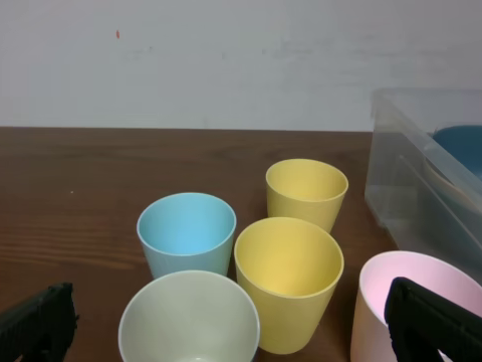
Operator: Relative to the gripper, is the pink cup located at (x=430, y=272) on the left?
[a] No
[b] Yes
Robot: [a] No
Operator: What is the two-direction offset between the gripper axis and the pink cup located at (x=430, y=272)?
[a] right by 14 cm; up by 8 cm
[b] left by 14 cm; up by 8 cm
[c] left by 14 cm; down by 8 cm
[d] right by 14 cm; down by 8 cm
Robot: [d] right by 14 cm; down by 8 cm
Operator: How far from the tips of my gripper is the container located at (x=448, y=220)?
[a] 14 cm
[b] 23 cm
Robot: [b] 23 cm
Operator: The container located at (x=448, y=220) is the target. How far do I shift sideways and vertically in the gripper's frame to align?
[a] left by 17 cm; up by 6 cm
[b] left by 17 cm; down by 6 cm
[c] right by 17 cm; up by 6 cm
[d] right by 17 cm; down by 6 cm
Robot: [d] right by 17 cm; down by 6 cm
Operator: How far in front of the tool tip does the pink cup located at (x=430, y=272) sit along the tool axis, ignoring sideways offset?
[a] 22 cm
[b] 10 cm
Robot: [b] 10 cm
